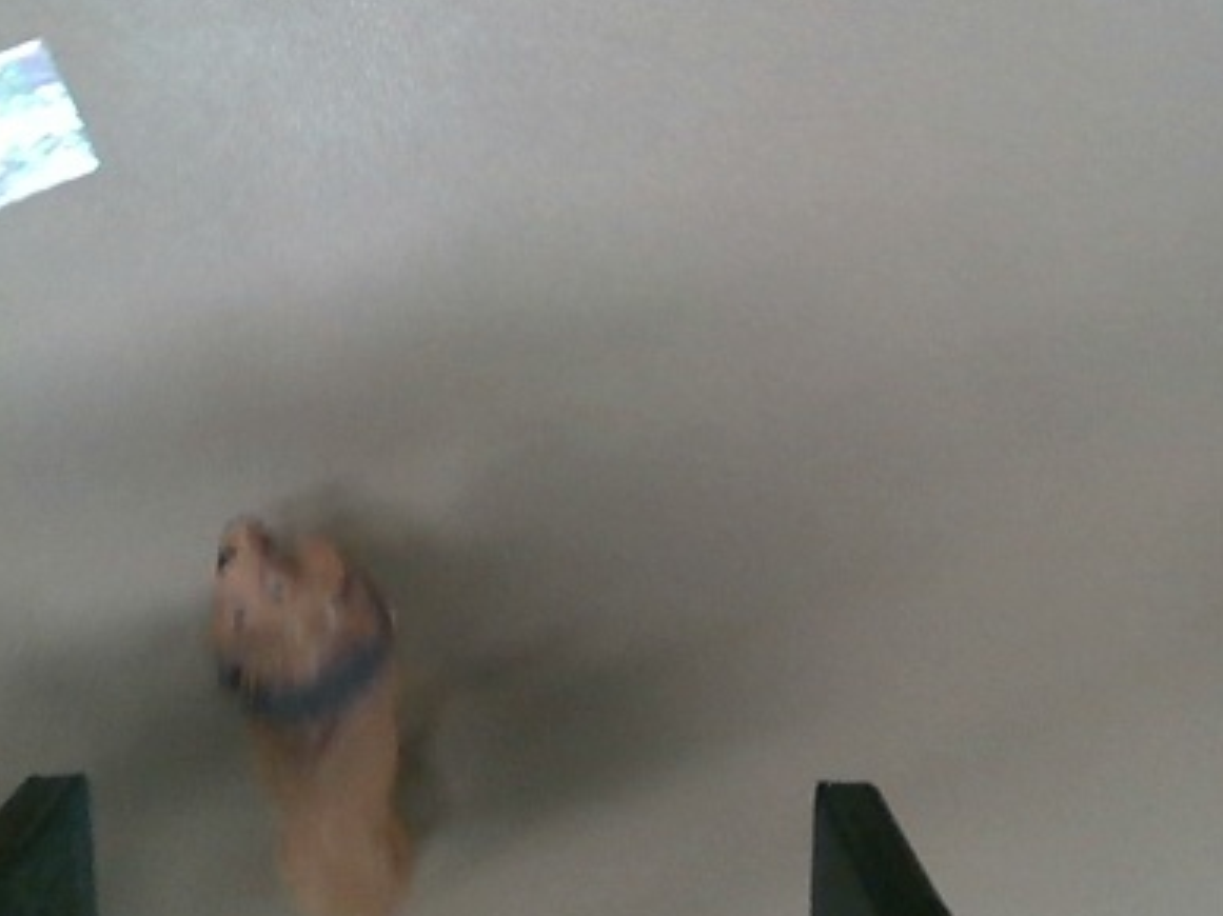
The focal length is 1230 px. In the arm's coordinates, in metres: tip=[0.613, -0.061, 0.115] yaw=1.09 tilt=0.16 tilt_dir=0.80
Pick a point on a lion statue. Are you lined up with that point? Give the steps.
Lion statue: at (320, 728)
Spot straight below the gripper: (410, 547)
Error right in the image ≈ -0.020 m
Error up in the image ≈ -0.016 m
Image right, in the arm's axes = (cos(yaw), sin(yaw)) = (cos(1.09), sin(1.09)) = (0.462, 0.887)
Image up, in the arm's axes = (-sin(yaw), cos(yaw)) = (-0.887, 0.462)
Move = error right * image right + error up * image up = -0.020 * (0.462, 0.887) + (-0.016) * (-0.887, 0.462) = (0.005, -0.025) m
Target = tip + move = (0.613, -0.061) + (0.005, -0.025) = (0.618, -0.086) m
Distance to move = sqrt(0.005^2 + (-0.025)^2) = 0.025 m
Lined up (within 0.02 m)? 0.025 >= 0.02, so no
